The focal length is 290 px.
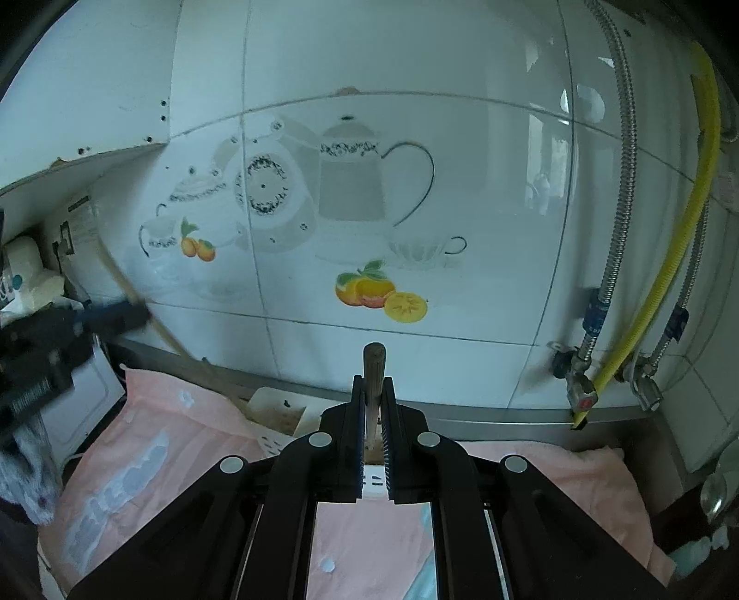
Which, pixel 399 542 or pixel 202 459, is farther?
pixel 202 459

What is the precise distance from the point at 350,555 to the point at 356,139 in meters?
0.471

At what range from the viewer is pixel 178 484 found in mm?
321

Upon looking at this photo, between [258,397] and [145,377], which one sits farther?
[145,377]

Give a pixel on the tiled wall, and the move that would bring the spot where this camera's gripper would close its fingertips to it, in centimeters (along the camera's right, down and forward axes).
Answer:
(416,139), offset (4.1, -19.0, 8.4)

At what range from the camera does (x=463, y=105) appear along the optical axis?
188mm

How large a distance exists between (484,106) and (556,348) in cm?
27.4

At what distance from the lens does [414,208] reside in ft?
0.810

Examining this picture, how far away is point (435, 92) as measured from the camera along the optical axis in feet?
0.613

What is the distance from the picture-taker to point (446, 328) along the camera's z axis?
0.303m

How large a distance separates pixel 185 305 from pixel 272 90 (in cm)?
32.7

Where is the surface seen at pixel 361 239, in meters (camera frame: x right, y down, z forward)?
(-0.007, -0.073, 0.272)

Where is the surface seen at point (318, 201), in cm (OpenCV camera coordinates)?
(-5.0, -11.1, 26.1)

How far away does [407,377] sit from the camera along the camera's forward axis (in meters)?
0.350

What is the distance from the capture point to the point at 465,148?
0.209m

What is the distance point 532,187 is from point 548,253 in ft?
0.223

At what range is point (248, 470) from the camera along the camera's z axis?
0.215 feet

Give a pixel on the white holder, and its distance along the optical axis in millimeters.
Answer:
(280, 413), 356 millimeters

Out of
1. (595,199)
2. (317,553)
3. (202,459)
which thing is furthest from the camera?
(202,459)
